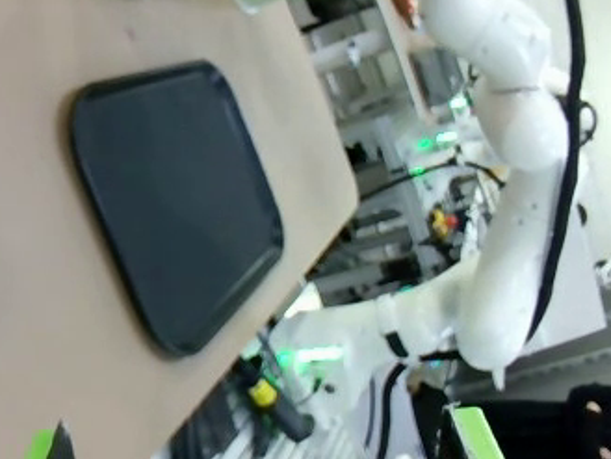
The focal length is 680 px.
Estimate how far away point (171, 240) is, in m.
0.656
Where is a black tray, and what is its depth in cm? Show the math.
Location: (166, 158)
Endpoints: (133, 76), (229, 316)
Size in pixels = sqrt((229 - 133)^2 + (316 - 76)^2) = 258 px
Actual size ≈ 26.4 cm
Depth = focal length * actual size / size in pixels = 680 * 26.4 / 258 = 69.6 cm
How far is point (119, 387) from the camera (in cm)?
53.1
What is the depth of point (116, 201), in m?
0.595
